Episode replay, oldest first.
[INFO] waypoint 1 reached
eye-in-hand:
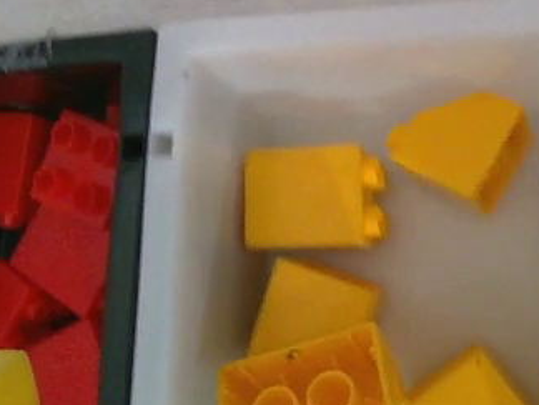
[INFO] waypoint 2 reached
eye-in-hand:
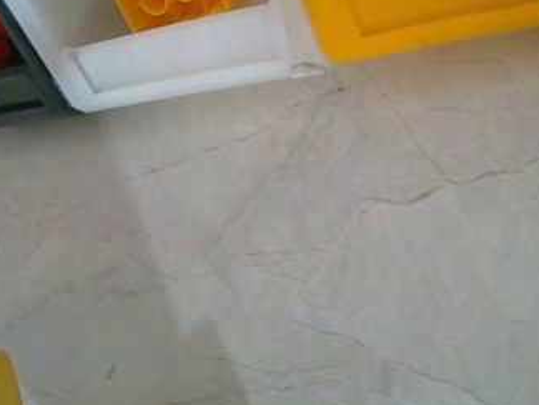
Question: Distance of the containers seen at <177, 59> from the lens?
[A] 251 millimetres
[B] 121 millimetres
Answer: A

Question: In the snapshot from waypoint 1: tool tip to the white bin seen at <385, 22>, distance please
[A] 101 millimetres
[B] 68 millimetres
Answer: A

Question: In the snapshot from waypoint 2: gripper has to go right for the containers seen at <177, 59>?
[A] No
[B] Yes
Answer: A

